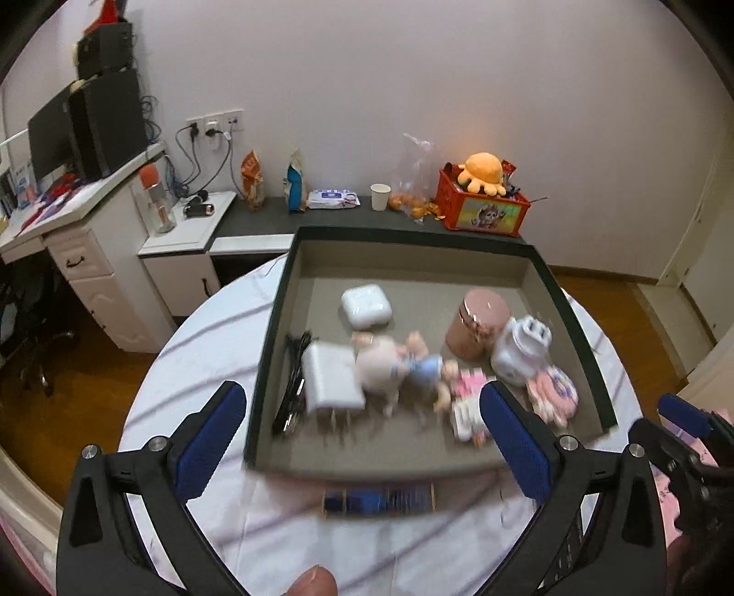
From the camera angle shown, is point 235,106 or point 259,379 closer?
point 259,379

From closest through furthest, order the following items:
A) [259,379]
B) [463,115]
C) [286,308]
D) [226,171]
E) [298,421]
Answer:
[259,379]
[298,421]
[286,308]
[463,115]
[226,171]

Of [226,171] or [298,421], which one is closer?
[298,421]

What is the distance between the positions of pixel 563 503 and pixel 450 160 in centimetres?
119.5

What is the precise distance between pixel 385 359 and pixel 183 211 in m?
1.065

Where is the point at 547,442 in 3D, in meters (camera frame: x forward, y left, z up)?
(0.064, -0.057, -0.043)

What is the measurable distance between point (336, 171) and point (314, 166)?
0.290 feet

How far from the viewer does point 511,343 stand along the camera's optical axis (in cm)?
22.2

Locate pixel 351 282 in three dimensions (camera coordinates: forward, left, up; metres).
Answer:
(0.312, 0.010, 0.022)

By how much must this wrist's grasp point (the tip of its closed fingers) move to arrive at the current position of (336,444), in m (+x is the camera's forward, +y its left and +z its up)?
(0.065, 0.018, -0.074)

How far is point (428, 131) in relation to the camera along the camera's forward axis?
0.918 meters

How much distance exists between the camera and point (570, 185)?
3.460 ft

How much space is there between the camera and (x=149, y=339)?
2.988 ft

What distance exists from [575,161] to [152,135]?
1.917 meters

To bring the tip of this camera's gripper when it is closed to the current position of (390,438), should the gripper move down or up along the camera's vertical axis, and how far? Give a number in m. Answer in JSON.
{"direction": "down", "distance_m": 0.071}

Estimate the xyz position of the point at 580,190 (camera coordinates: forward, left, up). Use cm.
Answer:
(106.6, -115.5, 58.6)

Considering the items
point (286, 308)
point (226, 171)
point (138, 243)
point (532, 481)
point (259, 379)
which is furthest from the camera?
point (226, 171)

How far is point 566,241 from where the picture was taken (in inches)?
52.25

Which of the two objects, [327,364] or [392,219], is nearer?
[327,364]

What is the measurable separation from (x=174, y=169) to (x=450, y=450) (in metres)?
1.321

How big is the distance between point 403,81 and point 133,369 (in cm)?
159.4

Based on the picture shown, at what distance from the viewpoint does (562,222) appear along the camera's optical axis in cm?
122.8

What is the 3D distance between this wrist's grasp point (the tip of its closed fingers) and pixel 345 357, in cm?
8.7

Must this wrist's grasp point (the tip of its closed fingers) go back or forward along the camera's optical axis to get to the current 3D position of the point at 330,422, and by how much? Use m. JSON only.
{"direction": "forward", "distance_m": 0.076}

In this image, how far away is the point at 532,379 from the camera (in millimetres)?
213

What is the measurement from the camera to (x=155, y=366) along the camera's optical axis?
0.227 meters

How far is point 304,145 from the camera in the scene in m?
0.945
